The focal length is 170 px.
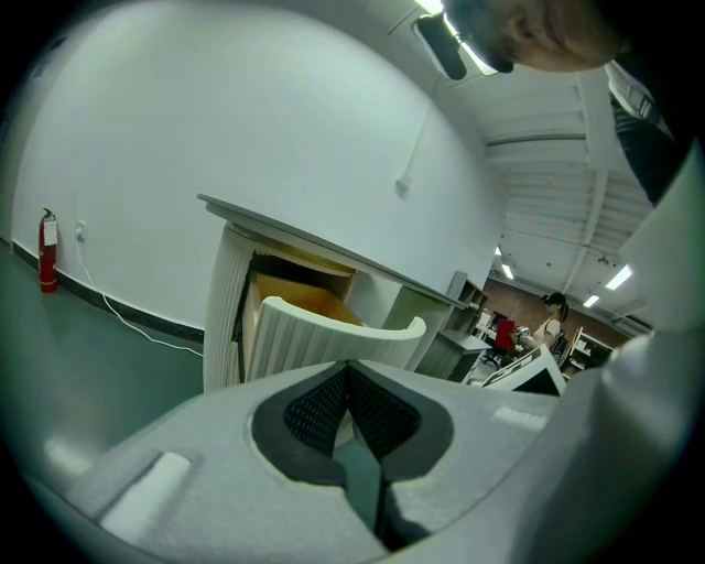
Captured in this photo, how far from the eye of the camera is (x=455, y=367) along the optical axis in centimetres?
146.2

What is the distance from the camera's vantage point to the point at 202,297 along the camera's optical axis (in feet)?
2.163

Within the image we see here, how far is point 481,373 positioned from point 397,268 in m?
3.684

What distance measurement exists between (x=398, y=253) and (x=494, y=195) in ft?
5.813

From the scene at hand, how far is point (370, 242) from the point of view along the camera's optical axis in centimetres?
99.4

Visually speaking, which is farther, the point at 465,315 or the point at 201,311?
the point at 465,315

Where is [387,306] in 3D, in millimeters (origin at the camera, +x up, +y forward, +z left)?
(-197, 1263, -259)

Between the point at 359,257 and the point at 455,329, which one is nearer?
the point at 359,257

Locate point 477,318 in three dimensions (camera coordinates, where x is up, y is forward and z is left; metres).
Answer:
(-0.511, 1.932, -1.683)

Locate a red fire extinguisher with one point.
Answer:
[46, 248]

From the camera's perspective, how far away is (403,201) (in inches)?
39.72

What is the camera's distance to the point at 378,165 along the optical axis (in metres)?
0.856

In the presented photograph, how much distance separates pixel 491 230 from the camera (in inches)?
69.09

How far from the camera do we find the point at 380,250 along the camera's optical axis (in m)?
1.044

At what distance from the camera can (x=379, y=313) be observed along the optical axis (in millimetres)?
1251

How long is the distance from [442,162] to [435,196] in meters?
0.304

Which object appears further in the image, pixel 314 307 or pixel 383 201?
pixel 383 201

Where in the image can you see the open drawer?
[332, 329]

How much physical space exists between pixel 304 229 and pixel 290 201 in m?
0.156
